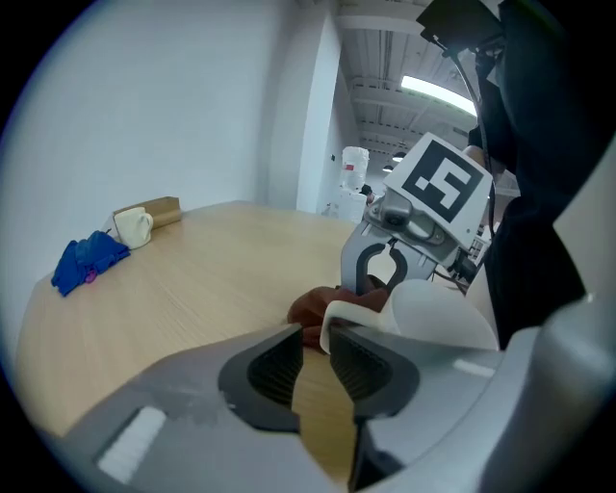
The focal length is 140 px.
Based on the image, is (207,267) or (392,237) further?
(207,267)

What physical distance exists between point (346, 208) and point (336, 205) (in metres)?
0.129

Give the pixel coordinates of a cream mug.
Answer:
(133,228)

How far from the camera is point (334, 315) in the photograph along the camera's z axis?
10.2 centimetres

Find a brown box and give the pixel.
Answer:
(159, 211)

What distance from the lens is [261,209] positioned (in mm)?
659

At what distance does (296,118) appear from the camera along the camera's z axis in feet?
2.319

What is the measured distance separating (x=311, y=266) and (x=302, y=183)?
0.791 meters

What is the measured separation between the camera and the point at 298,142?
0.768 meters

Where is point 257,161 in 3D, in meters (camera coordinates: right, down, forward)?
(-0.327, -0.546, 0.793)

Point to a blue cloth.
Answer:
(89,261)

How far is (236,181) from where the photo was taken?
715 millimetres

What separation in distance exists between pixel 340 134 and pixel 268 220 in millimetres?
2181

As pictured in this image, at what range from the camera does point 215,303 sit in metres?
0.175

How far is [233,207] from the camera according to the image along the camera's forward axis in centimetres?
63.5

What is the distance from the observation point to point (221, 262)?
26.0 cm

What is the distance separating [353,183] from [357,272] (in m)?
1.258

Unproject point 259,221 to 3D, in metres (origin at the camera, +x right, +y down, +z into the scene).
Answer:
(-0.180, -0.097, 0.495)

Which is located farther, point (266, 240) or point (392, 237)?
point (266, 240)

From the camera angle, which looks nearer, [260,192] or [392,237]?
[392,237]
